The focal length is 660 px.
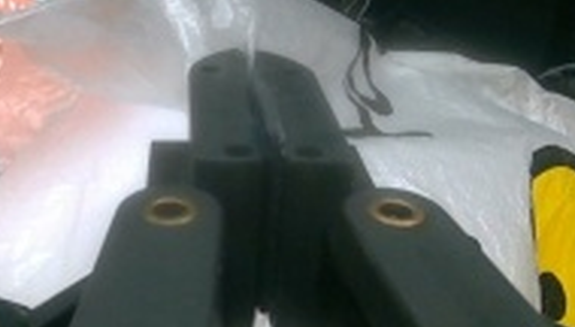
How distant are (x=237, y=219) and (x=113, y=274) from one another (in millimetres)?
23

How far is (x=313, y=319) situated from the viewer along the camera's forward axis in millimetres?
87

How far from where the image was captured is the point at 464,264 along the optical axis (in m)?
0.067

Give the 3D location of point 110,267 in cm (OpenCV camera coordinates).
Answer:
(-1.7, 1.0, 6.3)

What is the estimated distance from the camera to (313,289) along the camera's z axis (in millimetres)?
86

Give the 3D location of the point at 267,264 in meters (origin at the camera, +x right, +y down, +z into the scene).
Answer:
(-0.003, 0.013, 0.086)

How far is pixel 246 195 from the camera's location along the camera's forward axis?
8.2 centimetres

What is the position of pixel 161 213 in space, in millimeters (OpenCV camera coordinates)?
(-14, 6, 74)

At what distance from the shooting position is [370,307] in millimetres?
68

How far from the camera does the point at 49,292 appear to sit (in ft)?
0.983

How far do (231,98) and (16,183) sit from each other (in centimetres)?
28.8

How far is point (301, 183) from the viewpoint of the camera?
80 millimetres

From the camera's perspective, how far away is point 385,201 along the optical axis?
77 mm

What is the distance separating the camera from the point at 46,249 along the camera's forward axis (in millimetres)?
319

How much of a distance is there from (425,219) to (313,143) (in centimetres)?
1.7
